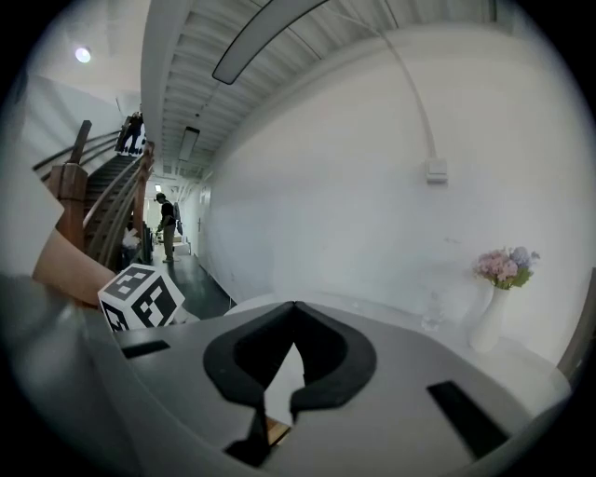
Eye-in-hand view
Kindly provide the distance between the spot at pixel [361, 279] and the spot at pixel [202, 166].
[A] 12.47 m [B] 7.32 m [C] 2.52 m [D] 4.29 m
D
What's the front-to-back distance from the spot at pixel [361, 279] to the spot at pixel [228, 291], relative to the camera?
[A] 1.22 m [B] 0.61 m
A
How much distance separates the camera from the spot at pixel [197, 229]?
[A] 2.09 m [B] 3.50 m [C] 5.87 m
B
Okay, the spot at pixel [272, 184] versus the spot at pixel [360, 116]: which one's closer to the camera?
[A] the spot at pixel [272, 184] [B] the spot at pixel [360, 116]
B
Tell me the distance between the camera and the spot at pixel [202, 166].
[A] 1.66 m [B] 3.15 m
B
